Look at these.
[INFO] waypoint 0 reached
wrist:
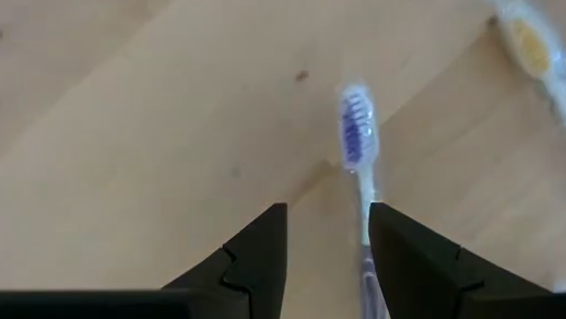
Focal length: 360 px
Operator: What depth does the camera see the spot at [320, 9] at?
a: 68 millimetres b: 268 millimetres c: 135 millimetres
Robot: c
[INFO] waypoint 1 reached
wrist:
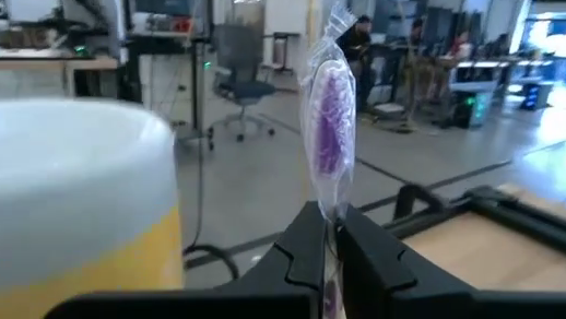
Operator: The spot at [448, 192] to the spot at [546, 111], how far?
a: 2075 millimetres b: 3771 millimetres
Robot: b
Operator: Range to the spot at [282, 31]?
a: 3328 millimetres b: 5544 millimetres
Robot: b
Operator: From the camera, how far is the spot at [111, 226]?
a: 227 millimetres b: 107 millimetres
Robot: b
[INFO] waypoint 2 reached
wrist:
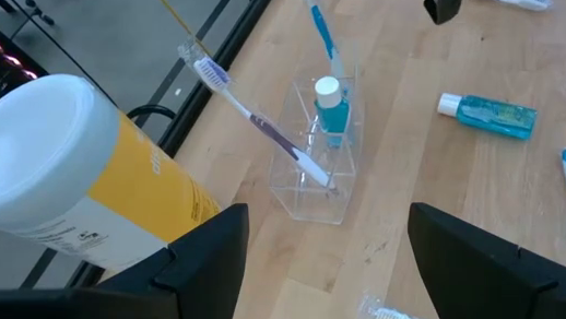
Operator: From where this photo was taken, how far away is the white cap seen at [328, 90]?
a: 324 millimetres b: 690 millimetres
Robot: a
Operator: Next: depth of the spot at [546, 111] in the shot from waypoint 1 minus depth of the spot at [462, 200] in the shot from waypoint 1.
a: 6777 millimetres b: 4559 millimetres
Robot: b
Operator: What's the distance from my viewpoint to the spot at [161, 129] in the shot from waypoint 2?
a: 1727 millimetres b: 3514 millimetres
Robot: a
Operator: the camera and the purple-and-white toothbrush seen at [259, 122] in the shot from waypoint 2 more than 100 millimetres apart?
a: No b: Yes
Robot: b
